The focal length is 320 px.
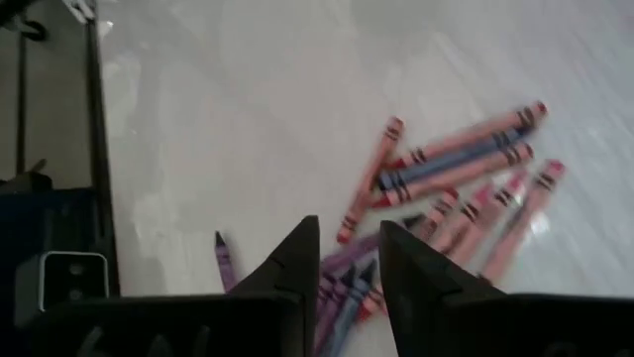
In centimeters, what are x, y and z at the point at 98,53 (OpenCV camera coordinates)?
(-23.7, -13.5, 34.1)

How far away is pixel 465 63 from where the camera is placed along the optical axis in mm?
197

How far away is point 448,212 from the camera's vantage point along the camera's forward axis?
0.175m

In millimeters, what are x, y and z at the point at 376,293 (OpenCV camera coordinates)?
(31, 62, 176)

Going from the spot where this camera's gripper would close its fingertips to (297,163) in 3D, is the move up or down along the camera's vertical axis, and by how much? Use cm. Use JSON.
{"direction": "up", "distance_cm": 3.0}

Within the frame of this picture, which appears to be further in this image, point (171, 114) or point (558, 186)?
point (171, 114)

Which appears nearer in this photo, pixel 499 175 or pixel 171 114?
pixel 499 175

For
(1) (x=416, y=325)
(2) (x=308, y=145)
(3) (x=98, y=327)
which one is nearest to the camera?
(3) (x=98, y=327)

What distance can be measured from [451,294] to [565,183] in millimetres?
137

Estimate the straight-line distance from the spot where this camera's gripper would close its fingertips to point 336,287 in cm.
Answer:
8.7

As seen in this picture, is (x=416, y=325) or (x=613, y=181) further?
(x=613, y=181)

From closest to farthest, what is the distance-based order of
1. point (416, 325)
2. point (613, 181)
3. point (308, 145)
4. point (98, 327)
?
point (98, 327)
point (416, 325)
point (613, 181)
point (308, 145)

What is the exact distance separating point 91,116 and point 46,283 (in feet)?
0.598

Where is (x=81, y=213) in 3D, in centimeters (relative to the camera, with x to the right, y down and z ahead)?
(-21.1, 3.0, 28.2)

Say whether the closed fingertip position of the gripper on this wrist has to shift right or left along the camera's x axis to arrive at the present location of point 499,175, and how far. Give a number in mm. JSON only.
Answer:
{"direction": "right", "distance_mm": 85}

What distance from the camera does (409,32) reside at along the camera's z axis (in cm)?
22.4

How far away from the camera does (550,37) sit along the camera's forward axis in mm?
185

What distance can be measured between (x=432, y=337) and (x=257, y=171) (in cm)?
18.0

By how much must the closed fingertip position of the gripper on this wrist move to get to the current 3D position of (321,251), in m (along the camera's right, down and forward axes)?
(-0.010, 0.025, 0.086)

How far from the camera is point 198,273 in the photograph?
0.222 metres

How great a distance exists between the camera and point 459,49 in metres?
0.203

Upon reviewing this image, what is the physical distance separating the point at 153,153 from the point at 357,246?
0.197 meters

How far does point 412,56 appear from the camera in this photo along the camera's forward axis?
214mm

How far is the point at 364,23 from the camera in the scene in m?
0.242

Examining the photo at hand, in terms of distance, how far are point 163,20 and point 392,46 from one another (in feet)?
0.799

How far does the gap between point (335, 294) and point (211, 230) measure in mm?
101

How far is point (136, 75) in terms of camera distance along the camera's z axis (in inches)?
12.41
